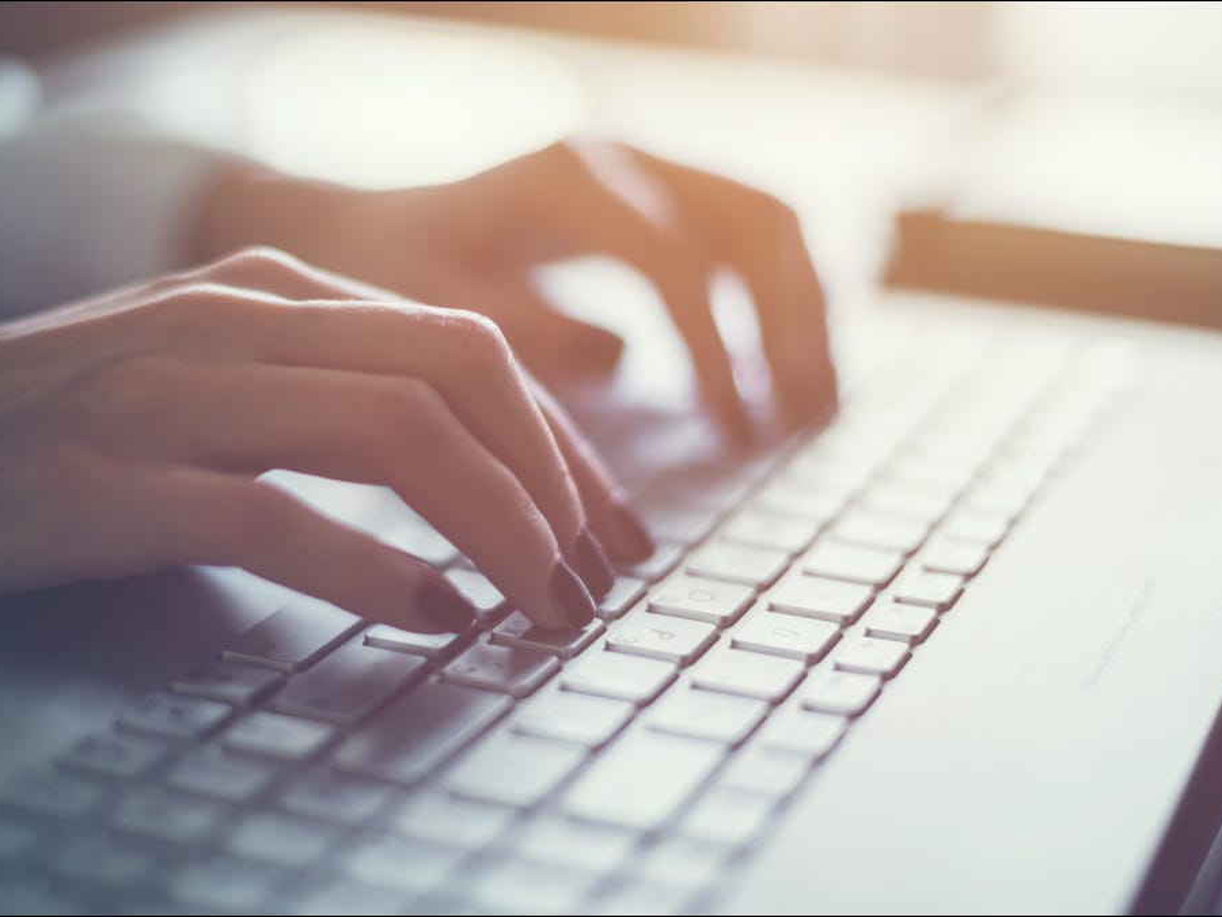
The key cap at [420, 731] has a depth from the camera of 386 mm.
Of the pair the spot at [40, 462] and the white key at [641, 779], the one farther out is the spot at [40, 462].
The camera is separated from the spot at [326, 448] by 443 mm.
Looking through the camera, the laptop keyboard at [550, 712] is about 393 mm away.
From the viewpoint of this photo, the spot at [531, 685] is 402 mm away.
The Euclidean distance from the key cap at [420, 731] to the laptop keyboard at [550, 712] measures 23 mm.
